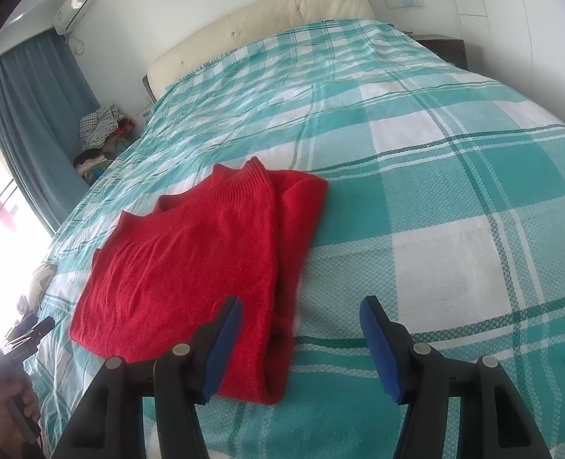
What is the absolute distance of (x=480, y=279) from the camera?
0.367 ft

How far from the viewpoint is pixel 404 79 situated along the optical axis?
34.1 cm

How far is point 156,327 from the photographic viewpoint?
0.191m

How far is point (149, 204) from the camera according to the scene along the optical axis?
1.339 feet

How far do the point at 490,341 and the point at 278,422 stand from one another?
130 mm

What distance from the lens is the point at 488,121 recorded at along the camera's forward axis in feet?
0.566

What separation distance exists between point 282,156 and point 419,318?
24.3cm

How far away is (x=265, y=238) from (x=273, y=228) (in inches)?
0.41

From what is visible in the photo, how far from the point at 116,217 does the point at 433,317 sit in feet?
1.896

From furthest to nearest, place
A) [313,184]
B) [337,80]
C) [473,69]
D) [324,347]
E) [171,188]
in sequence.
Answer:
[473,69] > [337,80] > [171,188] > [313,184] > [324,347]

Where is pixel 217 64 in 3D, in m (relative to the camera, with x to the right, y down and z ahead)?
(-0.392, -0.960, 1.161)

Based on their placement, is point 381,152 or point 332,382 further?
point 381,152

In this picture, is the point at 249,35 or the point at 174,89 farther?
the point at 174,89

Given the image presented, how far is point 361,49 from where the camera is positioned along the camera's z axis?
2.381 feet

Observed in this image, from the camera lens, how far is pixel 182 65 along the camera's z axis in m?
1.305

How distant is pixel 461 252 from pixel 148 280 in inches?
11.38

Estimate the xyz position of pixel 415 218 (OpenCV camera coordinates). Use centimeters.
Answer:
(9.7, -0.8, 16.1)

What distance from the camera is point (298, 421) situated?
10.5cm

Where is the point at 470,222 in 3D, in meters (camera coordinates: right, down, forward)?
(0.130, -0.006, 0.134)

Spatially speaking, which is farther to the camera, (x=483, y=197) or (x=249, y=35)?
(x=249, y=35)

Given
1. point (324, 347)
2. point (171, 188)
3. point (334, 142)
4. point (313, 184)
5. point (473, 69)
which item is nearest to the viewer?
point (324, 347)

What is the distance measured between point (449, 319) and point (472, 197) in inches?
3.75

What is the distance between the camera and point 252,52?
1.058 m
